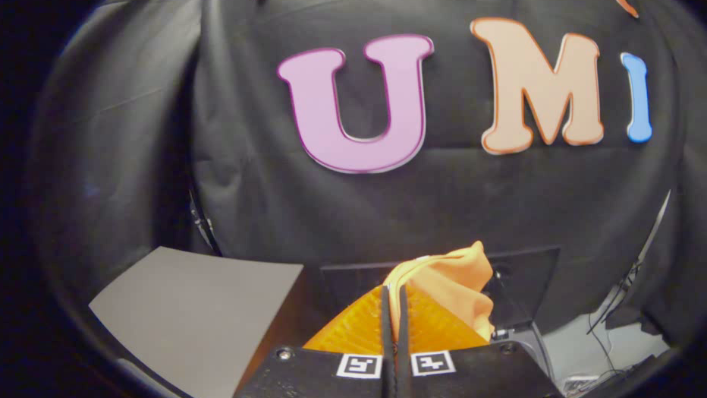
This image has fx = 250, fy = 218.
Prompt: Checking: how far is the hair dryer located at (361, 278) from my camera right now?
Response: I can't see the hair dryer here.

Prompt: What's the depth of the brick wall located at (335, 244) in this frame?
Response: I don't see a brick wall.

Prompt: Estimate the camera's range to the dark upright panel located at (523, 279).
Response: It's about 11.5 inches away.

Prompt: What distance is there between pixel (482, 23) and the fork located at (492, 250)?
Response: I can't see the fork here.

